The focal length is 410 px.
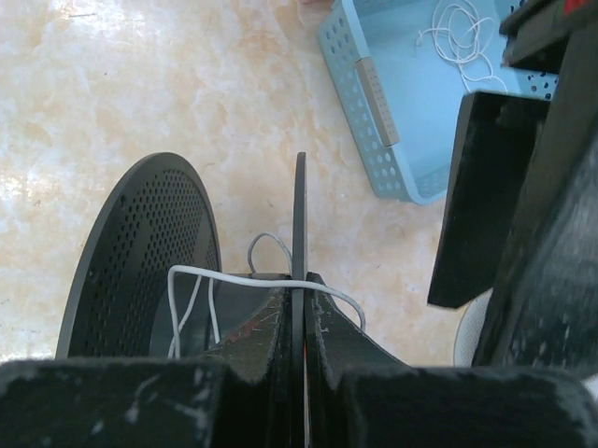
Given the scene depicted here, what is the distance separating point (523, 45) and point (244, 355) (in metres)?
0.101

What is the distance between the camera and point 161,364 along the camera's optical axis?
34mm

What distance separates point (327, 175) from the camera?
430mm

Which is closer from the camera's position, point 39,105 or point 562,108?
point 562,108

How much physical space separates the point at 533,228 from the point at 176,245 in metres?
0.162

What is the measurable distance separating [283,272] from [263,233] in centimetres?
4.4

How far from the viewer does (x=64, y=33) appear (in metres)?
0.338

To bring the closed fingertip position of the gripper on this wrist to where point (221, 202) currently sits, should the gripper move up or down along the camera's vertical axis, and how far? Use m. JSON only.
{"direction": "up", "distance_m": 0.042}

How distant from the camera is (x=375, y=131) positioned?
1.278 ft

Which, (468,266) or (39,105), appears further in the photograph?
(39,105)

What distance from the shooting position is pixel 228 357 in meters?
0.077

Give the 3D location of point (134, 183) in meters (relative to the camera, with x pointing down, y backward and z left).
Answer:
(-0.016, -0.162, 0.065)

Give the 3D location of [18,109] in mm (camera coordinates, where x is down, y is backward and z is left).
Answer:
(-91, -326, 223)

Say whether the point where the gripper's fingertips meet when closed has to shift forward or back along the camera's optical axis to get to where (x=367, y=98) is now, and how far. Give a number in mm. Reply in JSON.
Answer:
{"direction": "forward", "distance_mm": 218}

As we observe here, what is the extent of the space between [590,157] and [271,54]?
381 mm

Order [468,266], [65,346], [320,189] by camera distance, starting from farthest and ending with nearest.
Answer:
[320,189], [468,266], [65,346]

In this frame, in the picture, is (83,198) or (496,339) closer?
(496,339)

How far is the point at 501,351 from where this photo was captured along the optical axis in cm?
8.5

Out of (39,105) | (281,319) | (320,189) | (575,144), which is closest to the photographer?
(575,144)

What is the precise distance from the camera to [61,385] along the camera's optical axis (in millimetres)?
33

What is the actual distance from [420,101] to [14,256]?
0.432m

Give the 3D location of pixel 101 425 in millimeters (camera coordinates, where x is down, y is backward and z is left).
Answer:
(15, -31, 15)

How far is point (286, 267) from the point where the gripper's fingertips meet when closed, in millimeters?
266

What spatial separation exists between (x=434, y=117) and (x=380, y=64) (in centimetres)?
9.1

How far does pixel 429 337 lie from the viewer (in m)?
0.484

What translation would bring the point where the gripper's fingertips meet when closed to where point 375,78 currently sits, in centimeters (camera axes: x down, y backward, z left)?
(-14.9, -20.5, -6.6)

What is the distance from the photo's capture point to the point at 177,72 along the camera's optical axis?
372 millimetres
